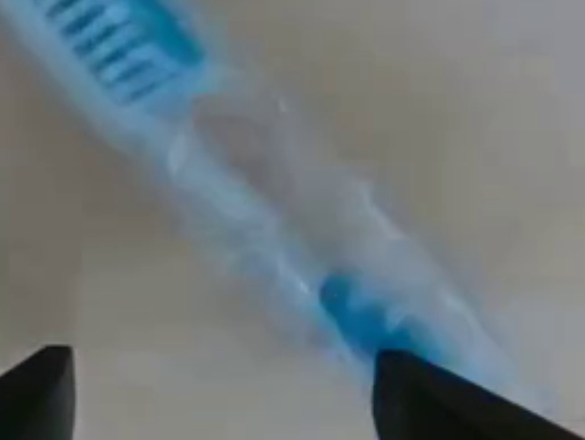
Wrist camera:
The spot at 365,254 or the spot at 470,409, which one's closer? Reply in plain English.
Weighing the spot at 470,409 against the spot at 365,254 for camera distance, the nearer is the spot at 470,409.

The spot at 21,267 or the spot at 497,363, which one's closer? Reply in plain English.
Weighing the spot at 497,363 against the spot at 21,267 for camera distance, the nearer is the spot at 21,267.

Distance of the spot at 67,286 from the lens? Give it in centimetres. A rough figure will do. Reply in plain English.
The spot at 67,286 sits 11cm from the camera.

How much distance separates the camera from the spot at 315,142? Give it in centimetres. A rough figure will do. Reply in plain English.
The spot at 315,142 sits 11cm from the camera.

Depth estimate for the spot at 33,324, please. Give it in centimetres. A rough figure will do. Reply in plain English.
The spot at 33,324 sits 11cm from the camera.

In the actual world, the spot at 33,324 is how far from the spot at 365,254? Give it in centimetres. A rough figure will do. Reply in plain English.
The spot at 33,324 and the spot at 365,254 sit about 5cm from each other.

